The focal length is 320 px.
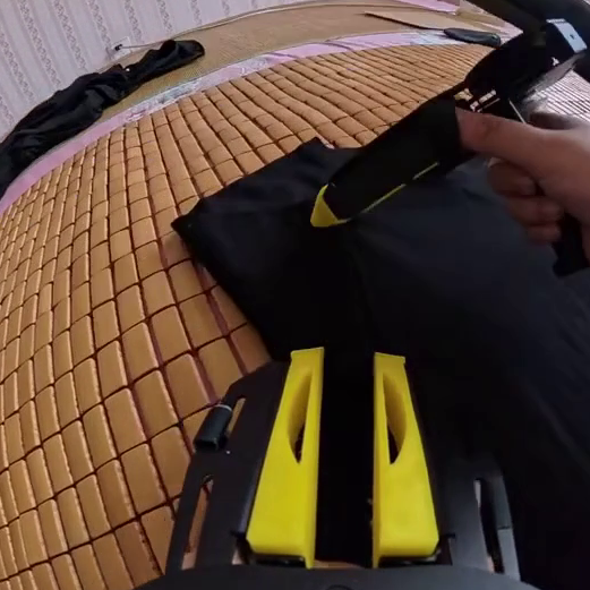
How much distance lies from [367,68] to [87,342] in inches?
24.14

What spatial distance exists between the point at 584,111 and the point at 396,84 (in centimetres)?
37.9

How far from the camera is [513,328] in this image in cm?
19.3

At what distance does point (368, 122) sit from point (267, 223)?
21.7cm

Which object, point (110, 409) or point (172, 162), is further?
point (172, 162)

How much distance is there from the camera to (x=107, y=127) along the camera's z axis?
0.564 meters

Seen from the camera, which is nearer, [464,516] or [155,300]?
[464,516]

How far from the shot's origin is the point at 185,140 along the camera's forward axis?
427 mm

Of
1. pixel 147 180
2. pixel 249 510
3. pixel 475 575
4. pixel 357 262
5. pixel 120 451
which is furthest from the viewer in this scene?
pixel 147 180

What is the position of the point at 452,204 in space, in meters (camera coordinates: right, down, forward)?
(0.142, -0.089, 0.269)

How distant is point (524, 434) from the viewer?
0.494 ft

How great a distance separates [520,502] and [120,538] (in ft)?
0.845

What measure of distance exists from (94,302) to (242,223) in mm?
155

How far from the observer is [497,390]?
17.1 centimetres

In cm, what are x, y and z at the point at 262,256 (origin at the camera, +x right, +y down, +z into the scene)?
(-2.7, -3.1, 26.1)

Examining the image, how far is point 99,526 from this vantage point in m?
0.161

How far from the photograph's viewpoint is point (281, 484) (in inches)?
2.66

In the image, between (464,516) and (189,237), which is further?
(189,237)

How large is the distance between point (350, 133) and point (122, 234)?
28.3 centimetres

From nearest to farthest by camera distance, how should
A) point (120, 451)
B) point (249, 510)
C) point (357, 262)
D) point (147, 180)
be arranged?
point (249, 510) < point (120, 451) < point (357, 262) < point (147, 180)

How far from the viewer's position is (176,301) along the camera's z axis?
0.256 m

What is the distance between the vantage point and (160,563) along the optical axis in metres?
0.143

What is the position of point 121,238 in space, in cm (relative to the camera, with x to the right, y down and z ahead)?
(-18.3, -6.4, 31.6)
